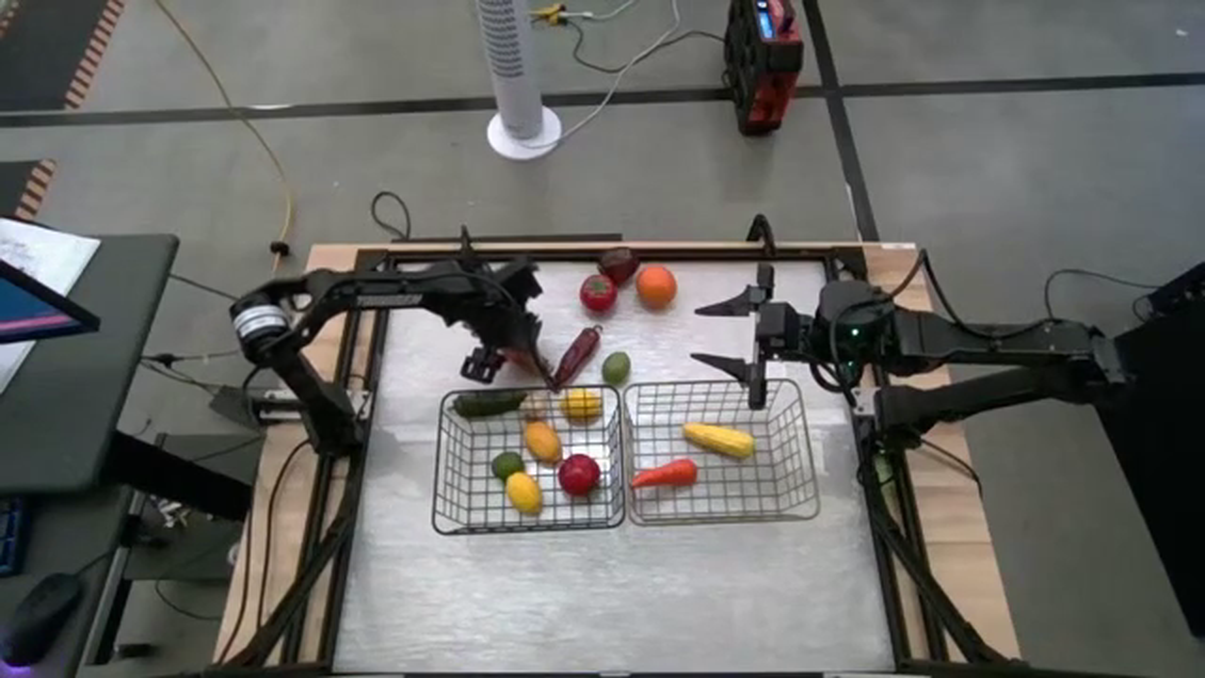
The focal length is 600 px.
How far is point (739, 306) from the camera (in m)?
0.771
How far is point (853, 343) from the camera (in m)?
0.680
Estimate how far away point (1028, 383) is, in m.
0.778
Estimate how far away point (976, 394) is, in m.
0.827
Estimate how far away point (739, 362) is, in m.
0.738
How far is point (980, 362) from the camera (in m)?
0.709
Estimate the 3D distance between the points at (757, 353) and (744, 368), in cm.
2.9
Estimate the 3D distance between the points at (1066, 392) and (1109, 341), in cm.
7.7
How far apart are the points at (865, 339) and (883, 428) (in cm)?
30.0
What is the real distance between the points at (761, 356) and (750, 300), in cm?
7.3
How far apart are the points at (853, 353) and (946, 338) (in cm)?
10.4
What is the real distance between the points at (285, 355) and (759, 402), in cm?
56.3
